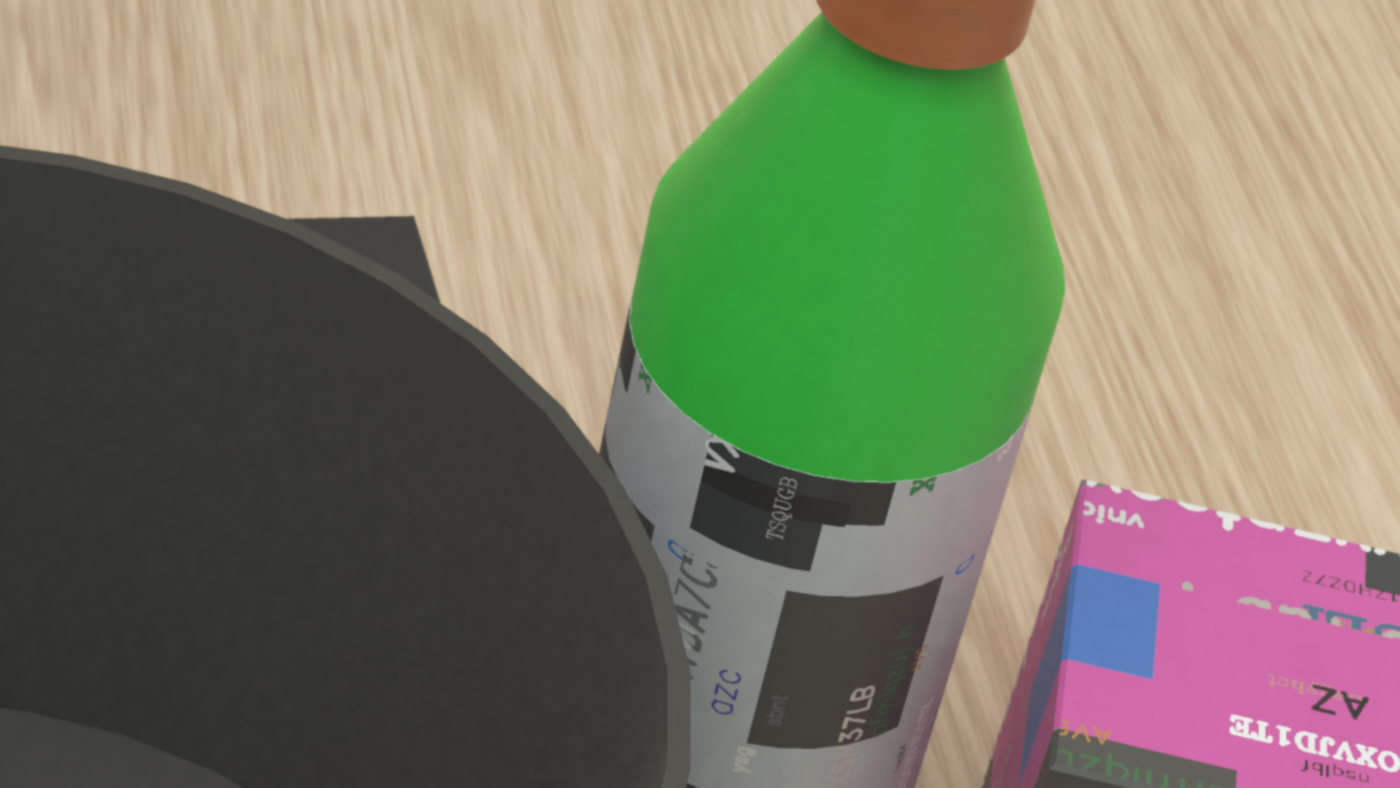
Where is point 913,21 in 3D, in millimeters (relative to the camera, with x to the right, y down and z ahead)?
(28, -49, 469)

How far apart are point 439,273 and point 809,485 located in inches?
8.18

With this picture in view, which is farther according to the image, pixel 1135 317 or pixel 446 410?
pixel 1135 317

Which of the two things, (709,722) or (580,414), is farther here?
(580,414)

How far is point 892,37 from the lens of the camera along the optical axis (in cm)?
47.1

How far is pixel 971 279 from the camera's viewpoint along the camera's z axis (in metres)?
0.489

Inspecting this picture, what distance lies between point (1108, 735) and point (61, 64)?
30.2 centimetres

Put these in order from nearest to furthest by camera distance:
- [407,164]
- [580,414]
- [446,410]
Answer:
[446,410] < [580,414] < [407,164]

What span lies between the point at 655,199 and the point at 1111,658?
0.327 feet

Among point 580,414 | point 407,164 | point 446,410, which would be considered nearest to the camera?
point 446,410

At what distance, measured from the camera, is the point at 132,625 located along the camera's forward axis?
56.7cm

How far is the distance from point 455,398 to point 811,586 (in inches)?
2.30

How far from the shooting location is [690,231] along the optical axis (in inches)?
19.59

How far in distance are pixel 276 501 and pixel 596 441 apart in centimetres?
13.3

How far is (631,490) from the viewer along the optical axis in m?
0.523

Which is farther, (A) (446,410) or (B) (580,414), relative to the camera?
(B) (580,414)

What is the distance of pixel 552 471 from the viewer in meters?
0.493

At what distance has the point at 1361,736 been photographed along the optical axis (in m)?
0.531

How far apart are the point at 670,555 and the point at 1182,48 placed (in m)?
0.320

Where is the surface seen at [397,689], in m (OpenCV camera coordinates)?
(-0.046, 0.045, 0.544)

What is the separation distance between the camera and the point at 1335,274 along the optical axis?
746mm

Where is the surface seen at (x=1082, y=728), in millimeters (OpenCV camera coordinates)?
(56, 49, 522)

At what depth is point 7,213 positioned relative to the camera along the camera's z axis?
519mm
